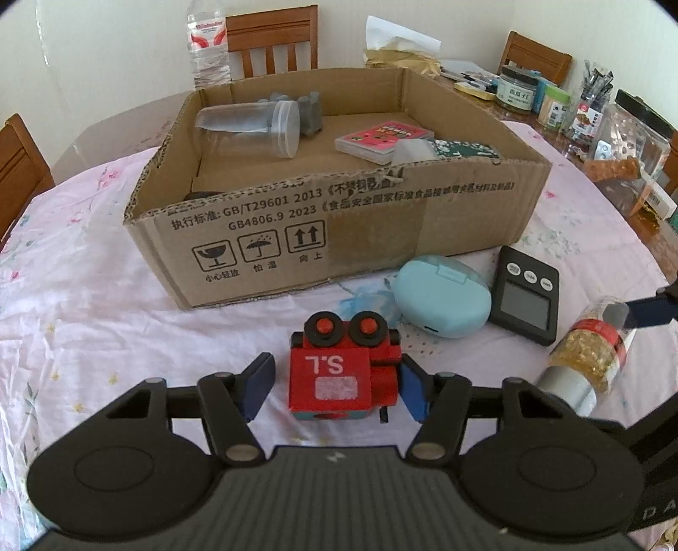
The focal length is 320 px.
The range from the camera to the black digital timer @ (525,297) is 18.0cm.
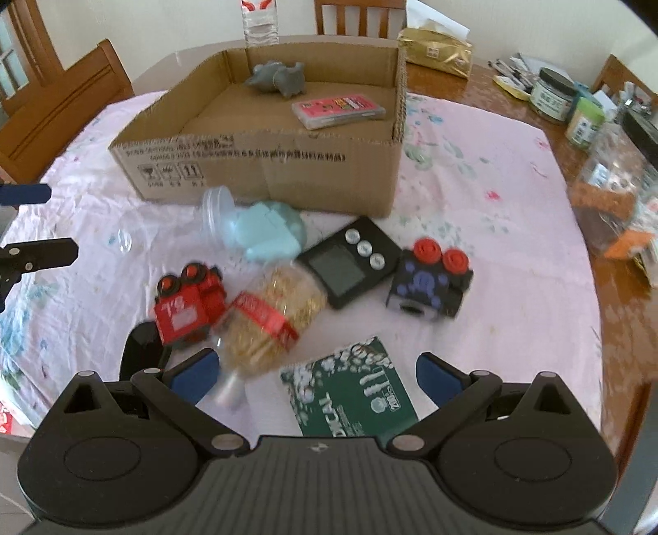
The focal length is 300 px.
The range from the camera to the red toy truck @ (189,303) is 18.6cm.
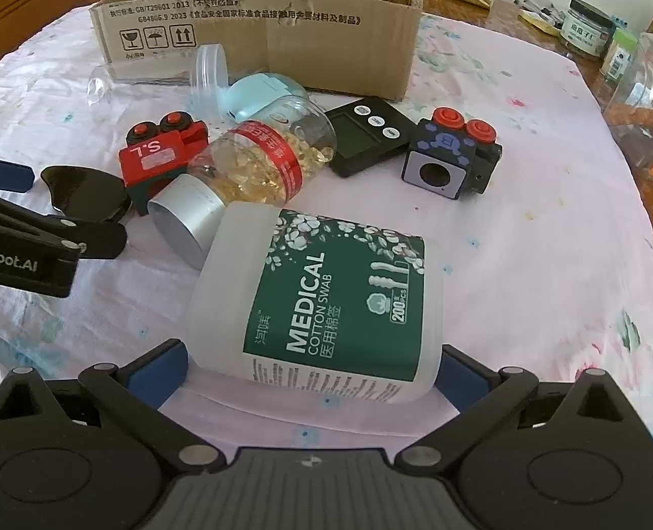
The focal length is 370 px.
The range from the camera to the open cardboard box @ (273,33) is 21.4cm.
